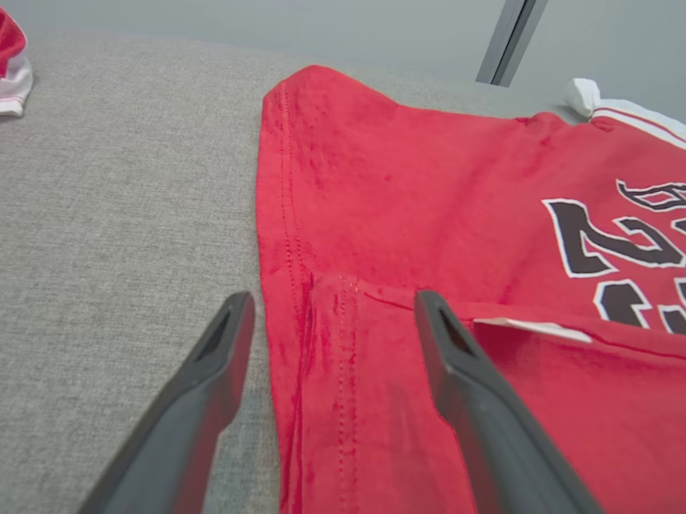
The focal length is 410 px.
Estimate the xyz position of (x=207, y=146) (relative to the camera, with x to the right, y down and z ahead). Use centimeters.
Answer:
(-7.3, -5.9, 21.5)

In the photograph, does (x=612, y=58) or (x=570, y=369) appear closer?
(x=570, y=369)

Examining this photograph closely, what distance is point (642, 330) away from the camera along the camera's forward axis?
16.2 centimetres

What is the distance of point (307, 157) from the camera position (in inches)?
8.14

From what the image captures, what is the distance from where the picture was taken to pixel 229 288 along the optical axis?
0.155 m

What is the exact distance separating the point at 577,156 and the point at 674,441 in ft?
0.571

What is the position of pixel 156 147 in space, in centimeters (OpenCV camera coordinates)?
(-9.7, -5.7, 20.7)

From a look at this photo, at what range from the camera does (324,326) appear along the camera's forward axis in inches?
5.41

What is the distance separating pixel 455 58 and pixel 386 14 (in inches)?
5.10

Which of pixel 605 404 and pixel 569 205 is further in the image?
pixel 569 205

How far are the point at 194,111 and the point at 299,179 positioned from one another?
93mm

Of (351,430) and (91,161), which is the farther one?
(91,161)

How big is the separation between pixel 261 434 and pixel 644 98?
0.839m

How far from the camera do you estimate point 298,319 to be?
14.4 centimetres

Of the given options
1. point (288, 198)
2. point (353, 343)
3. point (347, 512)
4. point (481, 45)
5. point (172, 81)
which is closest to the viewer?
point (347, 512)

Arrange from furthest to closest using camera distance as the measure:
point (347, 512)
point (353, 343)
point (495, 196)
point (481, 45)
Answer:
point (481, 45) > point (495, 196) > point (353, 343) > point (347, 512)

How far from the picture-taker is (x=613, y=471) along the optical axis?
12.4 cm

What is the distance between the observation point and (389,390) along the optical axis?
0.130m

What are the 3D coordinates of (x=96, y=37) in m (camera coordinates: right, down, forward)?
(-0.201, -0.180, 0.320)

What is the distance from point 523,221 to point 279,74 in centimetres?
21.4

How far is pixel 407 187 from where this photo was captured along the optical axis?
0.200 metres

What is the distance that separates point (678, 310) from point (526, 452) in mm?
169

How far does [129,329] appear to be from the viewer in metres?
0.139
